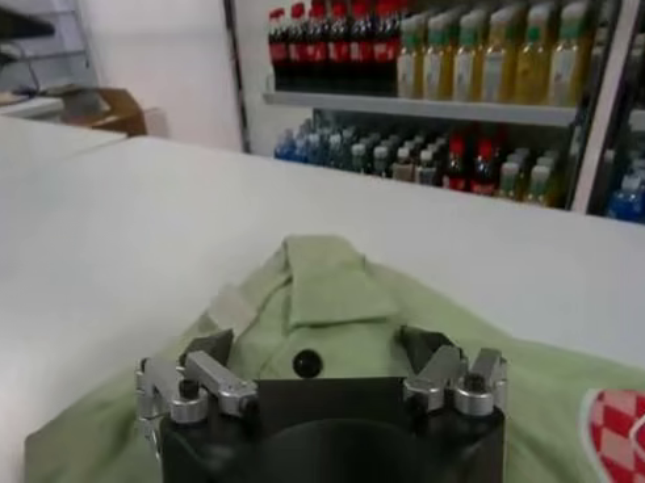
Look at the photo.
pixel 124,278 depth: 13.3 in
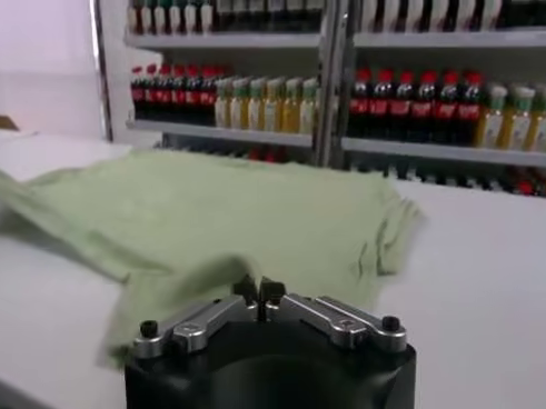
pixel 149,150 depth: 32.9 in
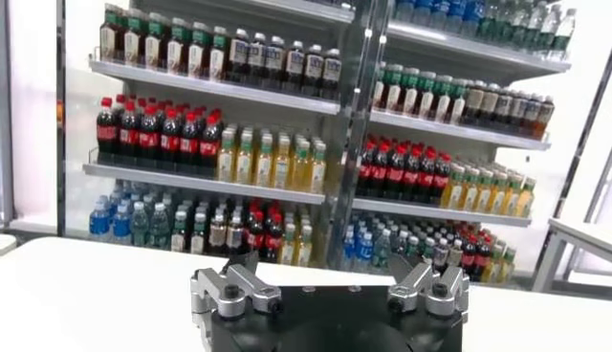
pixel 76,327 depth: 13.5 in
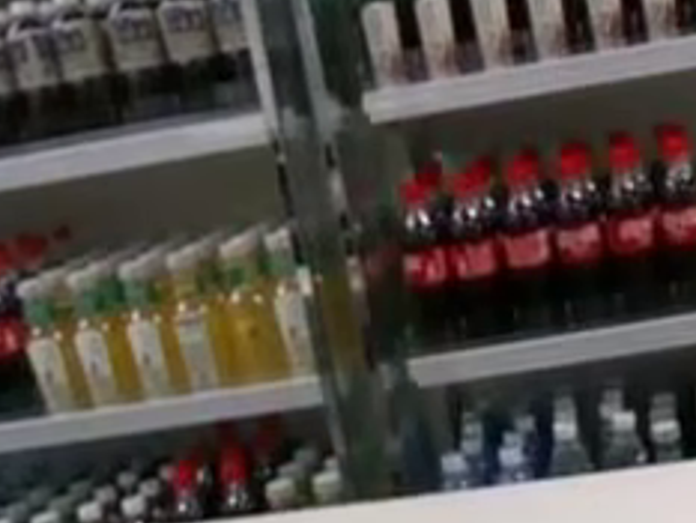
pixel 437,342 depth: 53.4 in
